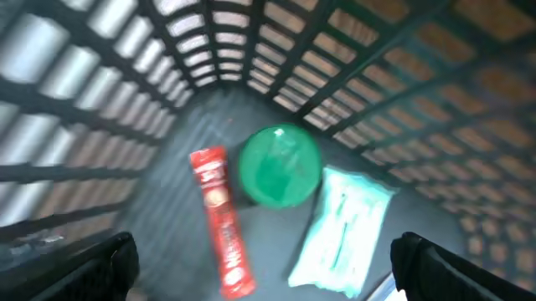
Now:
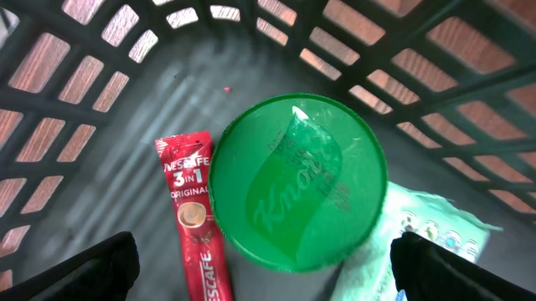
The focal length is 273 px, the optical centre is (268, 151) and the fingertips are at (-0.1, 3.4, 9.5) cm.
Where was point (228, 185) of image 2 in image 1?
[247, 169]
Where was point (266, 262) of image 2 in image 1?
[267, 203]
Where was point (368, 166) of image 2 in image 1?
[311, 157]
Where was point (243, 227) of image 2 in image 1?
[255, 189]
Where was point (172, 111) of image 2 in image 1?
[197, 135]
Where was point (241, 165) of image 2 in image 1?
[253, 159]
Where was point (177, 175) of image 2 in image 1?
[203, 174]
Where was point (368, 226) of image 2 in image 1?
[315, 187]
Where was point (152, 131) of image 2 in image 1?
[186, 149]
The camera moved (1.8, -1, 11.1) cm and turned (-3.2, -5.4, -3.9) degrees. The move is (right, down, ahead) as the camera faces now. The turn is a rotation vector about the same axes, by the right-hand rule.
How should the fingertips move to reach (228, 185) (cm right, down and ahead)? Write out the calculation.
Match in image 1: (247, 169)
Lens distortion: small
With the camera's turn undone = (247, 169) rotated by (3.2, 5.4, 3.9) degrees = (272, 153)
Parallax in x = 272 - 228 = 44 px
Pixels from centre = 272 - 268 = 4 px
Depth = (focal length × move right - pixels from centre × move ahead) / parallax = (273 × 1.8 - 4 × 11.1) / 44 = (491.4 - 44.4) / 44 = 447 / 44 = 10.2 cm
Right of the camera = (x - centre x) × depth / focal length = (228 - 268) × 10.2 / 273 = -1.5 cm
Down from the camera = (y - centre y) × depth / focal length = (185 - 151) × 10.2 / 273 = 1.3 cm
Offset = (right, down, depth) - fingertips = (-1.5, 1.3, 10.2) - (-0.1, 3.4, 9.5) = (-1.4, -2.1, 0.7) cm
Between the fingers? no
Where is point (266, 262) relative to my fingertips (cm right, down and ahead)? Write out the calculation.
Match in image 1: (267, 203)
Lens distortion: small
With the camera's turn undone = (267, 203) rotated by (3.2, 5.4, 3.9) degrees = (290, 188)
Parallax in y = 188 - 262 = -74 px
Pixels from centre = 188 - 151 = 37 px
Depth = (focal length × move down - pixels from centre × move ahead) / parallax = (273 × (-1) - 37 × 11.1) / (-74) = (-273 - 410.7) / (-74) = -683.7 / (-74) = 9.2 cm
Right of the camera = (x - centre x) × depth / focal length = (266 - 268) × 9.2 / 273 = -0.1 cm
Down from the camera = (y - centre y) × depth / focal length = (262 - 151) × 9.2 / 273 = 3.7 cm
Offset = (right, down, depth) - fingertips = (-0.1, 3.7, 9.2) - (-0.1, 3.4, 9.5) = (0.0, 0.3, -0.3) cm
Between the fingers? yes
